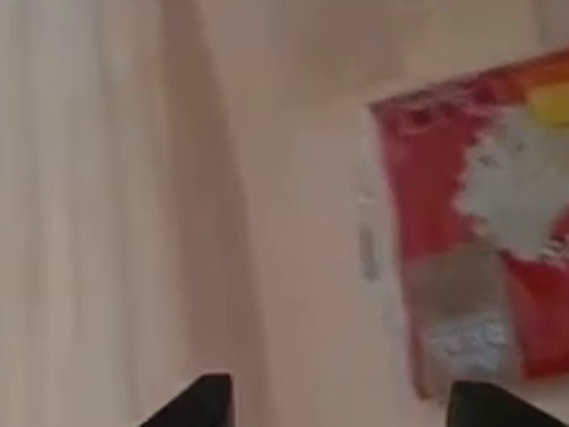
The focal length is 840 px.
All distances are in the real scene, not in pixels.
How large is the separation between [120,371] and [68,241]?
0.060 m

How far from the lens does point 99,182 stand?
0.328 meters

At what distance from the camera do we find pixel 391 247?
26.3 cm

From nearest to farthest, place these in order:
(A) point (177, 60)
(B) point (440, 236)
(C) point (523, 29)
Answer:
(B) point (440, 236), (C) point (523, 29), (A) point (177, 60)

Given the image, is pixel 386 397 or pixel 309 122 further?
pixel 309 122

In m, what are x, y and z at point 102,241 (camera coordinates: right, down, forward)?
(-0.069, 0.011, 0.316)

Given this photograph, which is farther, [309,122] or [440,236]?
[309,122]

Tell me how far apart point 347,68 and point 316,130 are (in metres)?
0.026

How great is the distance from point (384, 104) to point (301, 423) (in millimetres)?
107

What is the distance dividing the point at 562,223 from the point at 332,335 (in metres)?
0.078

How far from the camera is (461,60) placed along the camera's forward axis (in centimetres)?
29.2

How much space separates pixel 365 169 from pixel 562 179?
6.8 centimetres

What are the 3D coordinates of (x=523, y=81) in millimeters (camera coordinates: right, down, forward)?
(75, -41, 265)

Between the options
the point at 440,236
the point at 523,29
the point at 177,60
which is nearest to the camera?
the point at 440,236

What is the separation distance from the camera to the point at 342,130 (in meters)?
0.298

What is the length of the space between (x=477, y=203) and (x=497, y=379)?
54 mm

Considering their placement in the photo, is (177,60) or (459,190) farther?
(177,60)

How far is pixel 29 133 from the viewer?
1.158ft

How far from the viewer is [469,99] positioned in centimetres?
27.0

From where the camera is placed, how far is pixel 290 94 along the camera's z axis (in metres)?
0.312

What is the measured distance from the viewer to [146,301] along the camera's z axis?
0.298 m

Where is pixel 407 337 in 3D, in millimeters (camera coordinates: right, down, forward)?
(36, 37, 245)

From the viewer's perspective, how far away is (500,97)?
0.266 m
